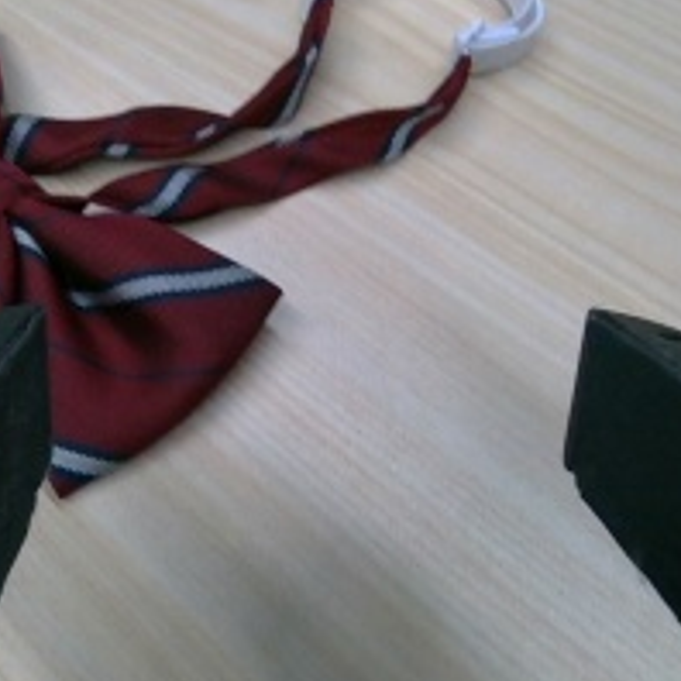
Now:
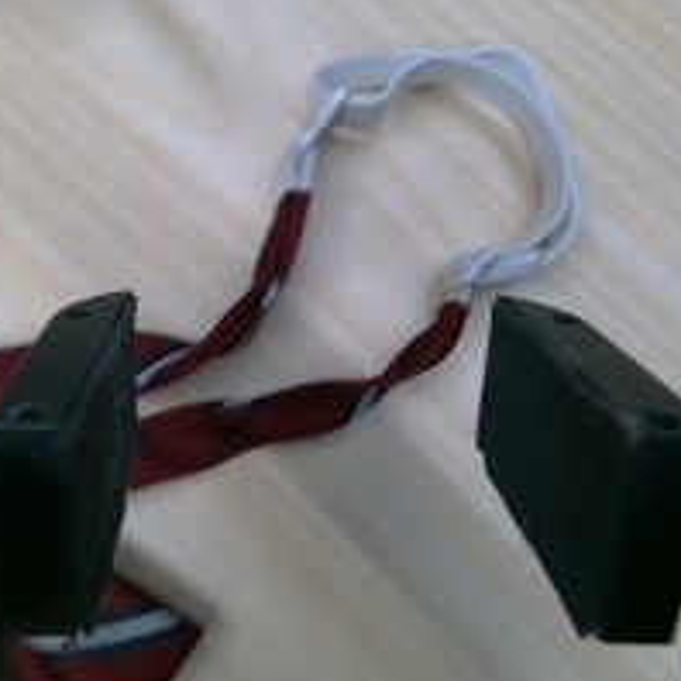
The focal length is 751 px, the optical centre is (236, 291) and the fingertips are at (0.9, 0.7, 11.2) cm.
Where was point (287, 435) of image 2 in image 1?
[339, 166]
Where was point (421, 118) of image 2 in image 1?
out of view
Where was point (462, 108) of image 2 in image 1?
out of view
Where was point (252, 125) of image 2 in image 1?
out of view
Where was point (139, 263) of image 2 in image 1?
[196, 77]
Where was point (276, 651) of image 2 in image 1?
[349, 336]
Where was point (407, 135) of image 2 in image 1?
out of view
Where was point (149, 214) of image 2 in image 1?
[202, 48]
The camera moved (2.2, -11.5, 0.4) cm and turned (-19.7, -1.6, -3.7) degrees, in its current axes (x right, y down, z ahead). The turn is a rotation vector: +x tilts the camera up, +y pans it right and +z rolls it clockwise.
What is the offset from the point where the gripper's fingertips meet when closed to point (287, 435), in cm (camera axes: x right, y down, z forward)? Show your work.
Match in image 1: (339, 166)
Lens distortion: small
With the camera's turn undone = (339, 166) rotated by (19.7, 1.6, 3.7) degrees = (393, -120)
Shift in y = -120 - 435 = -555 px
Pixels from centre = -120 - 291 = -411 px
Depth = (focal length * move down - pixels from centre * move ahead) / shift = (751 * (-11.5) - (-411) * 0.4) / (-555) = (-8636.5 - (-164.4)) / (-555) = -8472.1 / (-555) = 15.3 cm
Right of the camera = (x - centre x) * depth / focal length = (287 - 236) * 15.3 / 751 = 1.0 cm
Down from the camera = (y - centre y) * depth / focal length = (435 - 291) * 15.3 / 751 = 2.9 cm
Offset = (right, down, depth) - fingertips = (1.0, 2.9, 15.3) - (0.9, 0.7, 11.2) = (0.1, 2.2, 4.1) cm
Between the fingers? no
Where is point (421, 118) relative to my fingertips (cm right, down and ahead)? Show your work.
Match in image 1: out of view, so can't triangulate
Estimated depth: about 17.1 cm
Right of the camera = (x - centre x) * depth / focal length = (421 - 236) * 17.1 / 751 = 4.2 cm
Down from the camera = (y - centre y) * depth / focal length = (118 - 291) * 17.1 / 751 = -3.9 cm
Offset = (right, down, depth) - fingertips = (4.2, -3.9, 17.1) - (0.9, 0.7, 11.2) = (3.3, -4.6, 5.9) cm
Between the fingers? no
